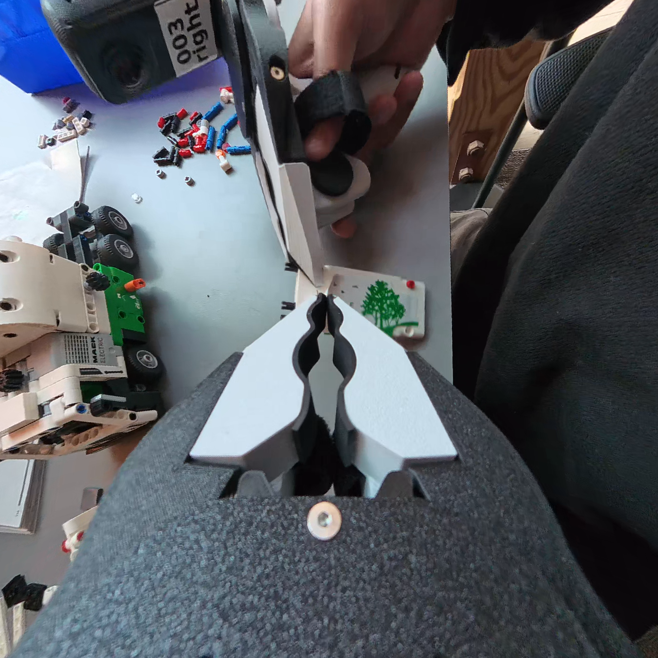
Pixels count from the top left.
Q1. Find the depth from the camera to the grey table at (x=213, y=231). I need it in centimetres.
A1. 25.0 cm

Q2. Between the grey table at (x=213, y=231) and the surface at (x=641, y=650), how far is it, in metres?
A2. 0.830 m

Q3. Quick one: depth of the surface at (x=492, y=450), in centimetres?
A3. 6.6 cm

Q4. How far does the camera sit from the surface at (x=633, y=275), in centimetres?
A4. 11.9 cm

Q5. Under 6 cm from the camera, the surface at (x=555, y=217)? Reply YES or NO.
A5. NO

